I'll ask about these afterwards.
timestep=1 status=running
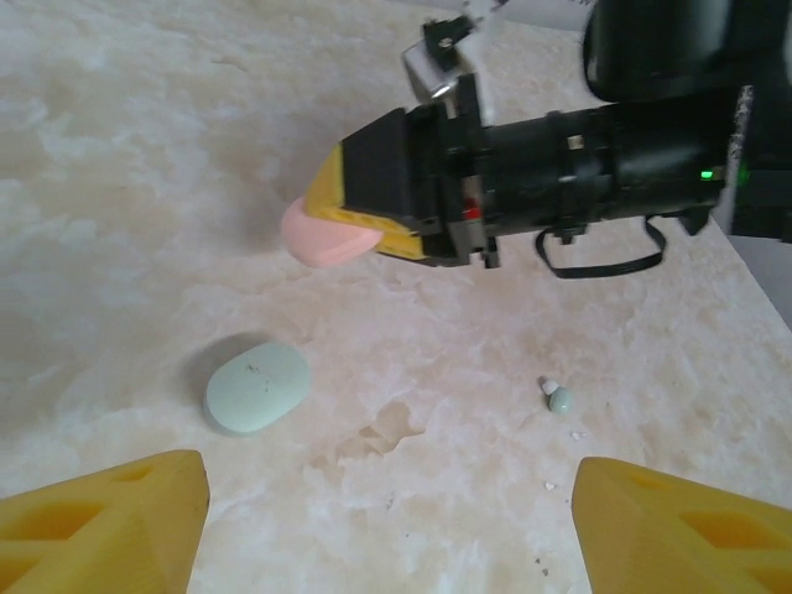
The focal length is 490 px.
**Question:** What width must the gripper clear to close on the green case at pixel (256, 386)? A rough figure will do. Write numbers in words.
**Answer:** Forty millimetres.

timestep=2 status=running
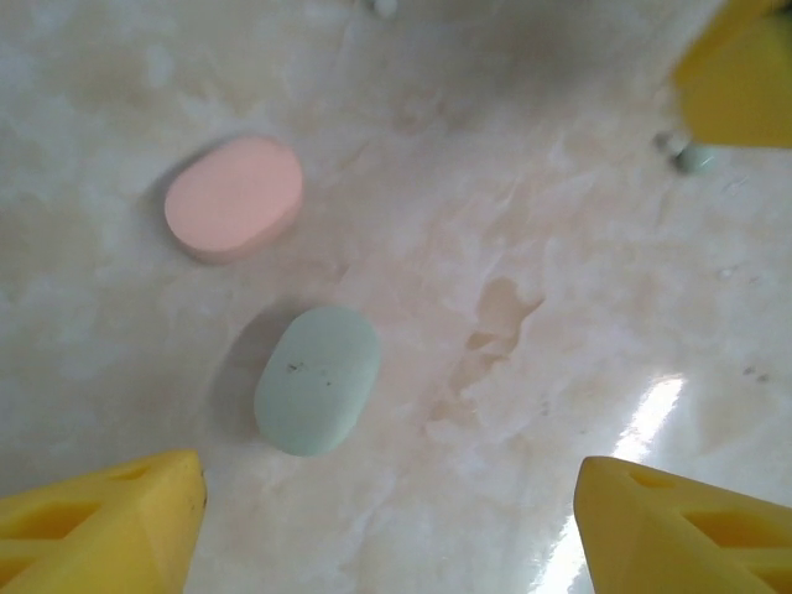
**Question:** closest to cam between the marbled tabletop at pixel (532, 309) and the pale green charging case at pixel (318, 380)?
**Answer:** The pale green charging case.

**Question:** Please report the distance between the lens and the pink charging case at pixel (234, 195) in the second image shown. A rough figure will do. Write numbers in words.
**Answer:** One hundred ninety-seven millimetres.

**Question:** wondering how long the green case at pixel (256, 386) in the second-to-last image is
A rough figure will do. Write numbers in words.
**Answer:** Fifty-eight millimetres.

